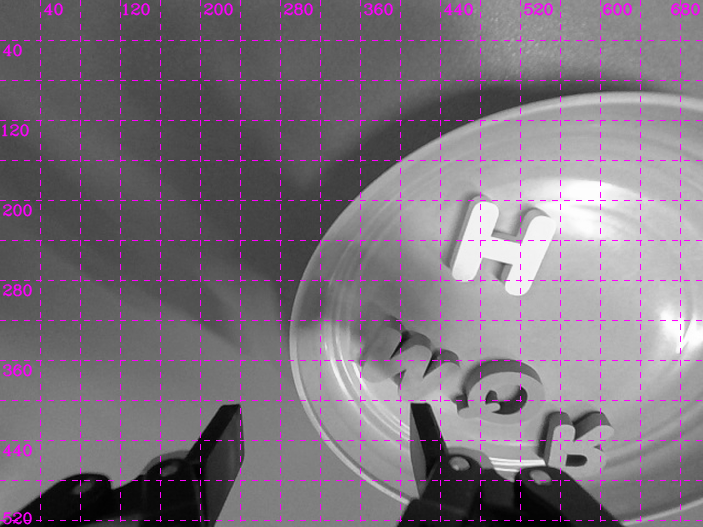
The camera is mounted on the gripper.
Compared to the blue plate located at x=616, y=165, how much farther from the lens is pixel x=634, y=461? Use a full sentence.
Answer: The distance from the camera to pixel x=634, y=461 minus the distance to the blue plate located at x=616, y=165 comes out to 6 cm.
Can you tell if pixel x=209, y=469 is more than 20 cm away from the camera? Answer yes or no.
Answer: no
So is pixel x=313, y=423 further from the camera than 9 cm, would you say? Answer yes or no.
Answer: yes
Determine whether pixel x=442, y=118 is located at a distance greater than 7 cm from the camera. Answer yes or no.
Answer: yes
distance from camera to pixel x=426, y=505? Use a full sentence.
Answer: Measured from the camera, pixel x=426, y=505 is 9 cm away.
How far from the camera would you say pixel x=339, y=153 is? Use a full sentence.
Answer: The camera is separated from pixel x=339, y=153 by 15 cm.
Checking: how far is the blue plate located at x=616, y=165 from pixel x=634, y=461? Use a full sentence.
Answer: A straight line from the blue plate located at x=616, y=165 to pixel x=634, y=461 would be 14 cm long.
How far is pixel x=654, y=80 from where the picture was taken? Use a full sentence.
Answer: Pixel x=654, y=80 has a depth from the camera of 13 cm.
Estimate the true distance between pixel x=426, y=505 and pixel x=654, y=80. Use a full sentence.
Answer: The distance of pixel x=426, y=505 from pixel x=654, y=80 is about 14 cm.
